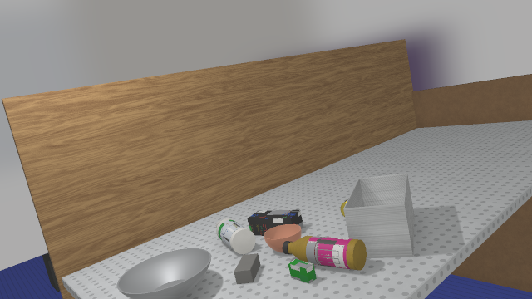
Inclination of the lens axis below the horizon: 8°
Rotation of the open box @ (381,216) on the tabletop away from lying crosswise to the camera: 69°
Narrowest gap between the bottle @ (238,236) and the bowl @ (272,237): 3.3 cm
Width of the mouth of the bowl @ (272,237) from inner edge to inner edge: 9.1 cm
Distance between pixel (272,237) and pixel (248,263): 15.2 cm
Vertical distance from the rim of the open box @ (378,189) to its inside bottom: 11.3 cm
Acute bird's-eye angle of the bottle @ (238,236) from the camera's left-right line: 65°
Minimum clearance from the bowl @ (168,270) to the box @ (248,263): 5.6 cm
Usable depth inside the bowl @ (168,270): 5.2 cm
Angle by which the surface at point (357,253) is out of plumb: 1°
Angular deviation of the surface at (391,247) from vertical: 0°
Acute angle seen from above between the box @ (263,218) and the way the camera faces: 58°
